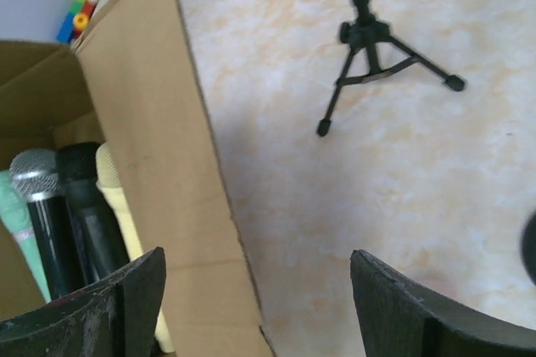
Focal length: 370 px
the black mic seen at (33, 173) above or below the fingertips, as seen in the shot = Above.
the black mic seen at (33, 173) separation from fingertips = 28.4 centimetres.
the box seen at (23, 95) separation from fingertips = 26.3 centimetres.
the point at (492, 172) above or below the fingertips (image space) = Above.
